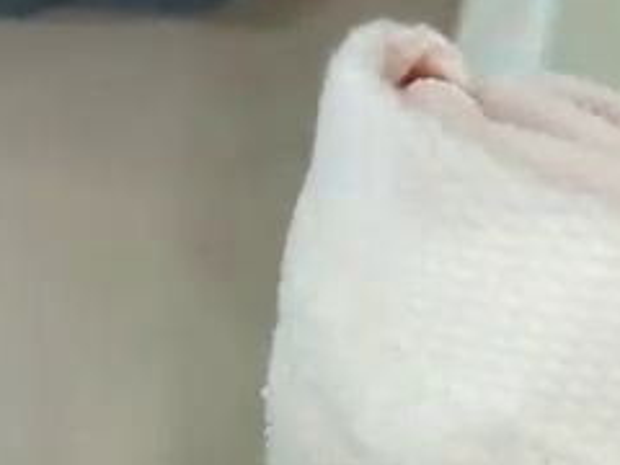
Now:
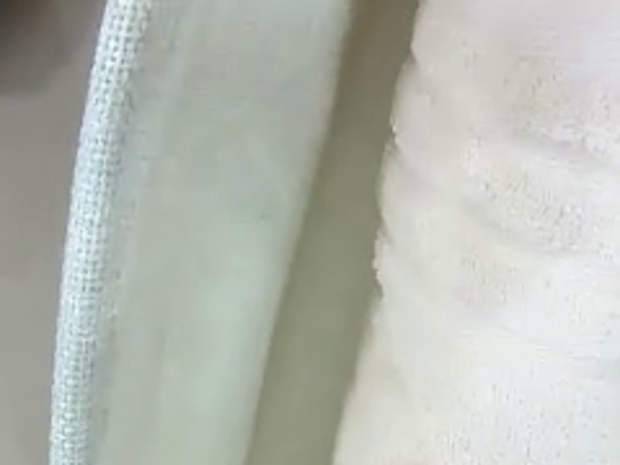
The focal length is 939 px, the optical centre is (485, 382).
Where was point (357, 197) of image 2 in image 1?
hidden
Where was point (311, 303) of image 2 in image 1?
hidden
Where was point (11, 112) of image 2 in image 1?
[271, 45]
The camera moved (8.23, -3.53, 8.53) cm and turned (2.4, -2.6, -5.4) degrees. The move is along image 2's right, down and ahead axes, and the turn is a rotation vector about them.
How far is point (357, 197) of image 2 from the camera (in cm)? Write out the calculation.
In image 1: hidden, so can't triangulate
Depth ≈ 24.6 cm
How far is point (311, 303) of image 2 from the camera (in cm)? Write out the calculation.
In image 1: hidden, so can't triangulate
Depth ≈ 25.9 cm
